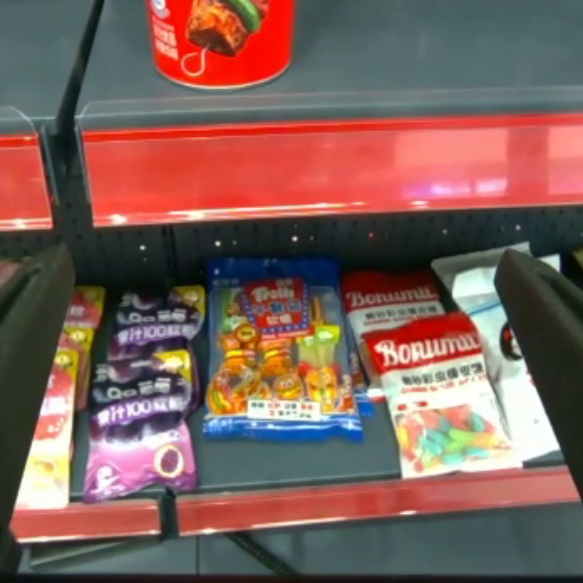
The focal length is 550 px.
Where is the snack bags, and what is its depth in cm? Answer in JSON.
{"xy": [282, 374], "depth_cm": 58.2}
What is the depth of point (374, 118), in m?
0.262
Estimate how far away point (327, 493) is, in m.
0.529
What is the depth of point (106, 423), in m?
0.558
